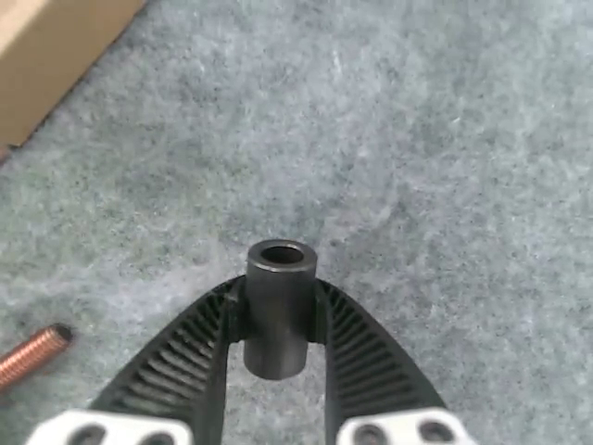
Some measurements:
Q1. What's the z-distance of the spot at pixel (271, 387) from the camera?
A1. 14.8 centimeters.

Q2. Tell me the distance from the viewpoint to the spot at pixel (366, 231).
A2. 15.2 centimeters.

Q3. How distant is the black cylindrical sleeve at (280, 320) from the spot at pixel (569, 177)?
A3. 12.3 centimeters.

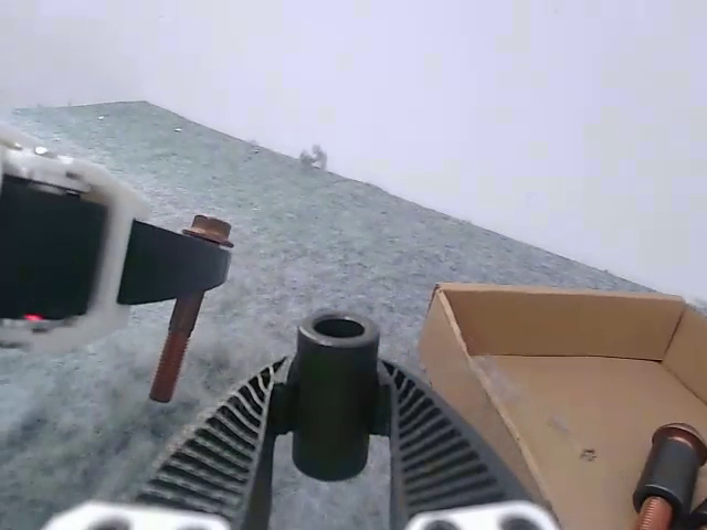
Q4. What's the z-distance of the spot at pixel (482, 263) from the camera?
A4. 36.3 centimeters.

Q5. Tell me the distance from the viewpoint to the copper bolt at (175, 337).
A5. 17.6 centimeters.

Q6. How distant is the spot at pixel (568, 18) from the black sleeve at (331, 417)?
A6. 35.0 centimeters.

